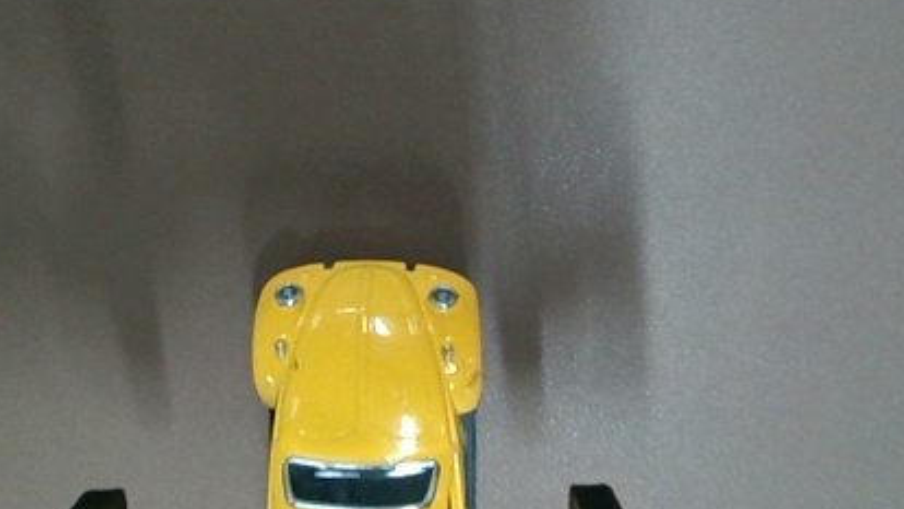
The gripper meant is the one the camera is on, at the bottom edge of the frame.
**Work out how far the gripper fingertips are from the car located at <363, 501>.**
I estimate 2.1 centimetres.

